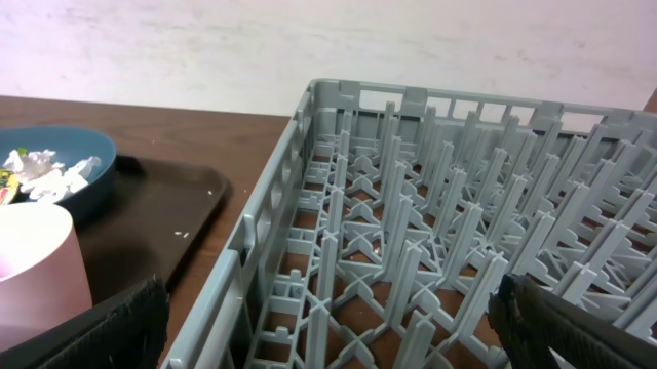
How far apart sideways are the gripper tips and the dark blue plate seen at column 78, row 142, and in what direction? left: 11.8 inches
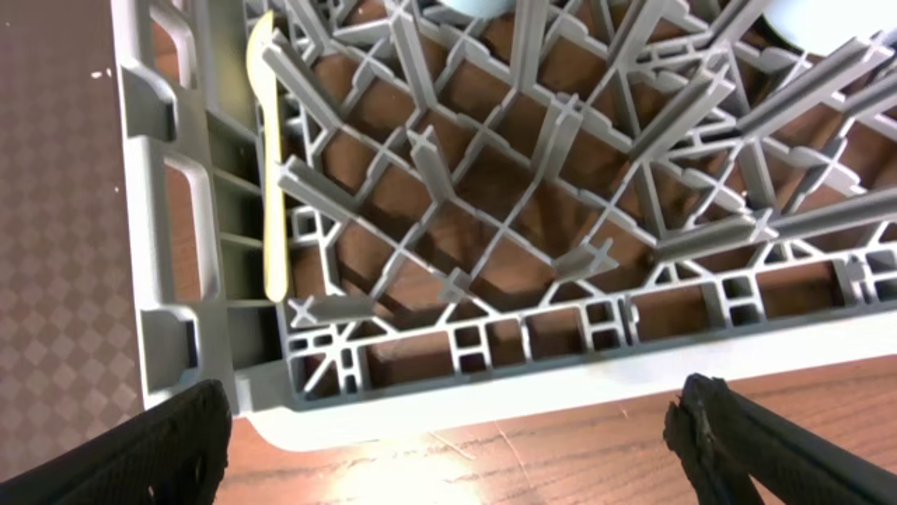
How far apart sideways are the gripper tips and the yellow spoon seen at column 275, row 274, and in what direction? left: 3.4 inches
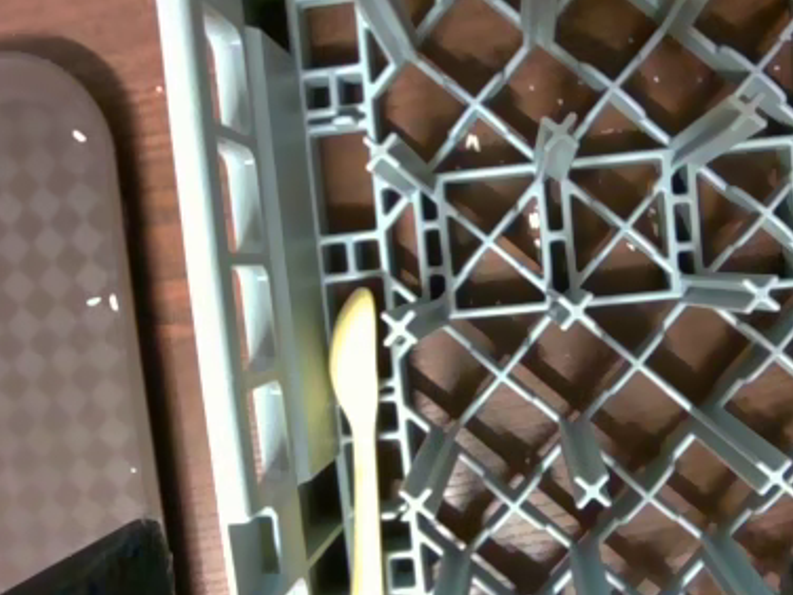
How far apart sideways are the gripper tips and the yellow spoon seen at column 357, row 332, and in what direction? left: 1.7 inches
